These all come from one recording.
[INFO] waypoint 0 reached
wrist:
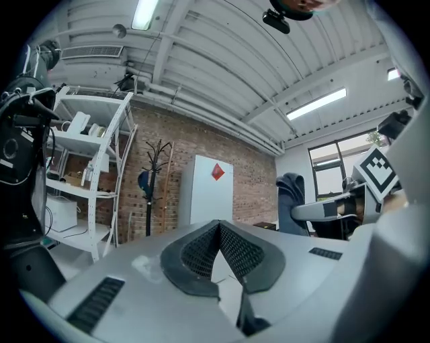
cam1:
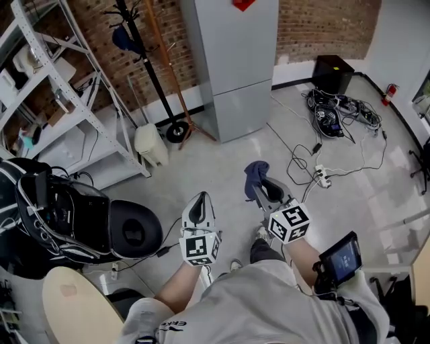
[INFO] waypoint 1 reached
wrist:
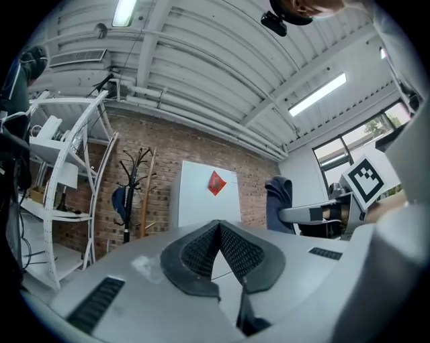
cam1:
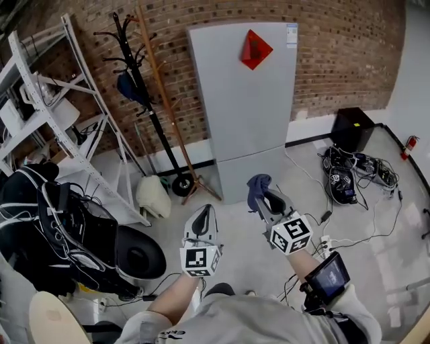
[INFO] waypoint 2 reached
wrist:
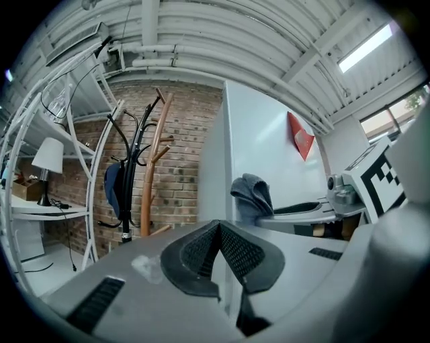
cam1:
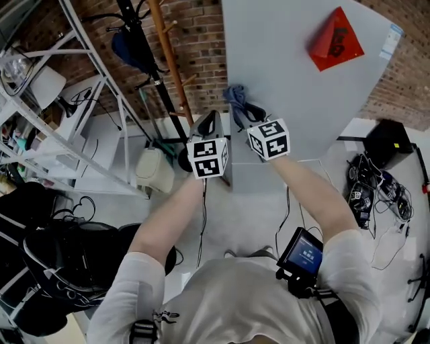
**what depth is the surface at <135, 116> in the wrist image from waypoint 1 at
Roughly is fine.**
about 1.2m

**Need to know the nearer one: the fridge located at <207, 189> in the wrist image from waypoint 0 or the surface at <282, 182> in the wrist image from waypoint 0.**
the surface at <282, 182> in the wrist image from waypoint 0

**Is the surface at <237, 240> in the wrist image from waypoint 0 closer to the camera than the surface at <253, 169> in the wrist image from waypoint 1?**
yes

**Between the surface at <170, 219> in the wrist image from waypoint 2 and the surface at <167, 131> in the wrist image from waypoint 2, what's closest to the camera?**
the surface at <170, 219> in the wrist image from waypoint 2

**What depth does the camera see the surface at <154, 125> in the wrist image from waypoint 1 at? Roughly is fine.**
about 1.3m

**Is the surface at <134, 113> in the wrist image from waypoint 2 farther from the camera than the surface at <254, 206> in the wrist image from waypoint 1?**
no

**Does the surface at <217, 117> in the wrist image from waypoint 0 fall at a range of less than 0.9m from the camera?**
no

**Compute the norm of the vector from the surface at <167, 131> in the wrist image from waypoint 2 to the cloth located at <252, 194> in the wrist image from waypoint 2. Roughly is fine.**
about 0.9m

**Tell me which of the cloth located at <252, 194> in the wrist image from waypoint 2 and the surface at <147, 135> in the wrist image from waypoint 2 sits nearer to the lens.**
the cloth located at <252, 194> in the wrist image from waypoint 2

